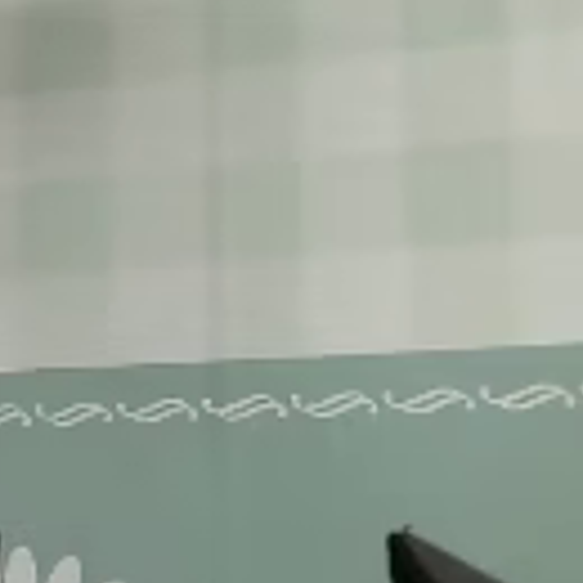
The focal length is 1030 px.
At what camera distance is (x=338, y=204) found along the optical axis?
0.410 meters

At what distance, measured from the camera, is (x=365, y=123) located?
0.414 meters

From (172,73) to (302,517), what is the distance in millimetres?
189

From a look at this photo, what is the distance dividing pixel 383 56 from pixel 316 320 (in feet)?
0.354

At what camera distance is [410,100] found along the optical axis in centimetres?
41.3

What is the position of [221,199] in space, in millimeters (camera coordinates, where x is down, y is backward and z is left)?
(-37, -417, 28)

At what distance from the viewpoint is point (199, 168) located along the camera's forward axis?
1.380ft

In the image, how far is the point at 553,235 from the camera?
0.395 metres

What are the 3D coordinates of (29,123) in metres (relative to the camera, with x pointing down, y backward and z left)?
(-0.072, -0.436, 0.112)

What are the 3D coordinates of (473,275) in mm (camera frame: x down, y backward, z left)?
(-6, -398, -68)

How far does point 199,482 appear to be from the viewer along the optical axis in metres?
0.398

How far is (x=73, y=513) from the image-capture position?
403mm

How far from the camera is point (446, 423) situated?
1.276ft

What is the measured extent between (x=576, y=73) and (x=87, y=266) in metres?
0.203

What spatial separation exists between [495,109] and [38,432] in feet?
0.723

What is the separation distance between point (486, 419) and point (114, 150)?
18.5 centimetres

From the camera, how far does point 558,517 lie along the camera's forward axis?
1.235ft

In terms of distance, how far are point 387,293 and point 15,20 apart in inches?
7.93
